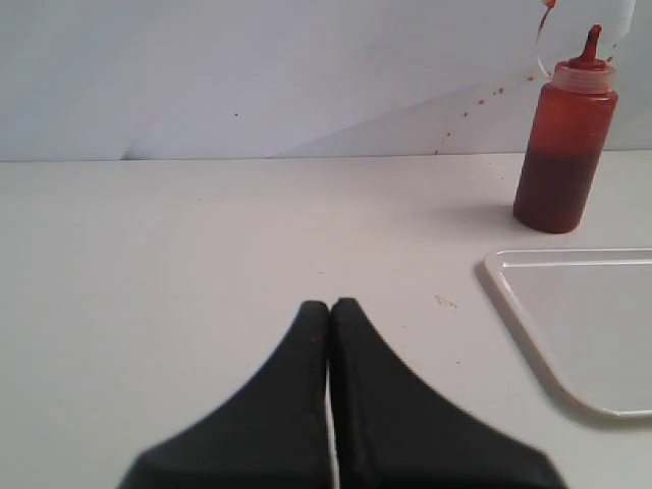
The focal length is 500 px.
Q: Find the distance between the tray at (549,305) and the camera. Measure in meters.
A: Roughly 0.427 meters.
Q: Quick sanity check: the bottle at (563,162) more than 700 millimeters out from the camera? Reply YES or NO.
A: NO.
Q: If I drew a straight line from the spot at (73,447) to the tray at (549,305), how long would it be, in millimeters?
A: Roughly 368 millimeters.
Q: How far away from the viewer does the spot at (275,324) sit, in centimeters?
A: Roughly 39.8 centimeters.
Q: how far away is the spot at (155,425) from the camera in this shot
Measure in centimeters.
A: Roughly 31.5 centimeters.
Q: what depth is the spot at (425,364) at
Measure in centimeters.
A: Roughly 36.6 centimeters.
